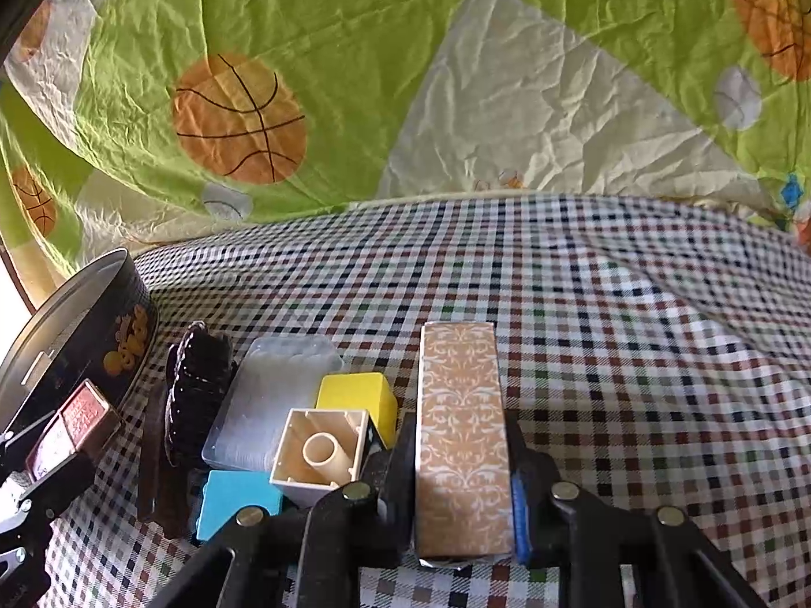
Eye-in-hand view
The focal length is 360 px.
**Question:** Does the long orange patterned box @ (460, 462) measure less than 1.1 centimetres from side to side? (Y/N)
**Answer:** N.

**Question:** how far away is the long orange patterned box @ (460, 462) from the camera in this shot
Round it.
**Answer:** About 9 centimetres.

